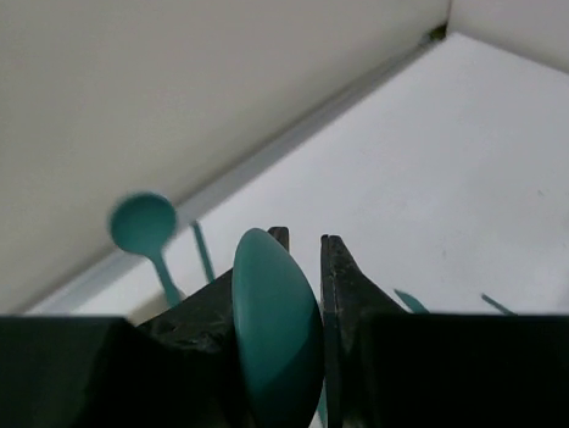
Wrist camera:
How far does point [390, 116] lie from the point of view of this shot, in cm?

70.9 centimetres

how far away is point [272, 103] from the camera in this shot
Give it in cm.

66.4 centimetres

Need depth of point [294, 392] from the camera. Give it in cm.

8.9 centimetres

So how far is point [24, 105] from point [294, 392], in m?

0.432 metres

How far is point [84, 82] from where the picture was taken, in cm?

45.8 centimetres

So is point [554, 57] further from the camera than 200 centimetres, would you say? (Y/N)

N

